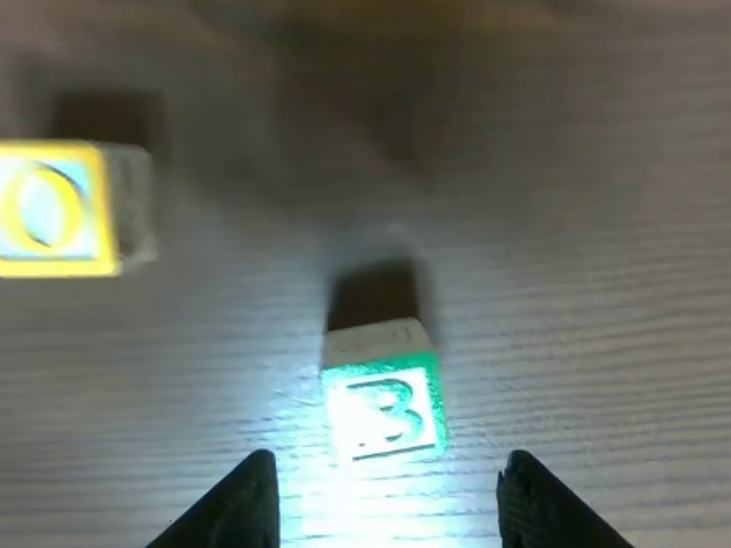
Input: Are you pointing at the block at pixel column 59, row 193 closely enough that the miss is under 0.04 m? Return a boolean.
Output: False
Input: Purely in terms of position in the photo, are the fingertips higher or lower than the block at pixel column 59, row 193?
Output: The fingertips are lower in the photo.
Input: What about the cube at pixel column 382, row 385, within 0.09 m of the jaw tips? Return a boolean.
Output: True
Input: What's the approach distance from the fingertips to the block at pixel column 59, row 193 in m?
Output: Something like 0.041 m.
